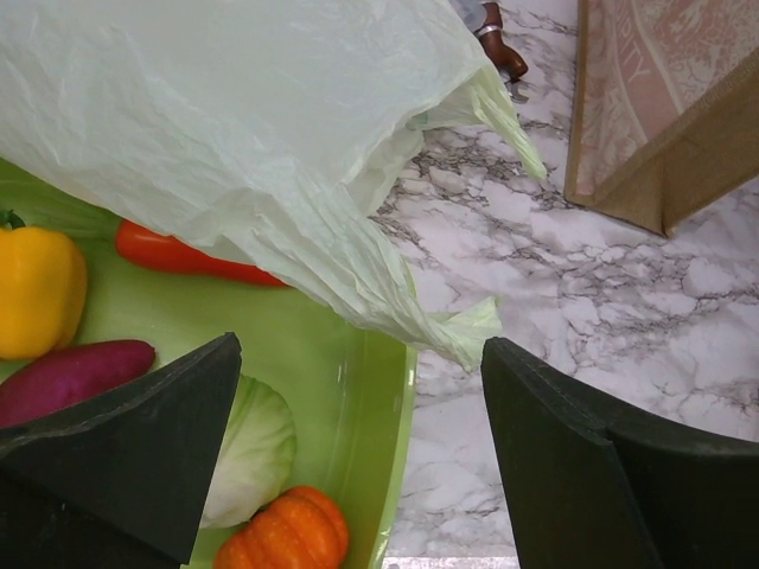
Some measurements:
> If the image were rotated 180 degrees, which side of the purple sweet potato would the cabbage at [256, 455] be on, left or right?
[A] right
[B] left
B
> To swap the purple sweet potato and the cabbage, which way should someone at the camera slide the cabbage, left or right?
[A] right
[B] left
B
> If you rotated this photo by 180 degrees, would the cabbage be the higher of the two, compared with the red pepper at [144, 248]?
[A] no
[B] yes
B
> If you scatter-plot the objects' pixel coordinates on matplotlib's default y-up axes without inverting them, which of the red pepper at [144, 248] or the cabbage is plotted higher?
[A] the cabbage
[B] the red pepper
A
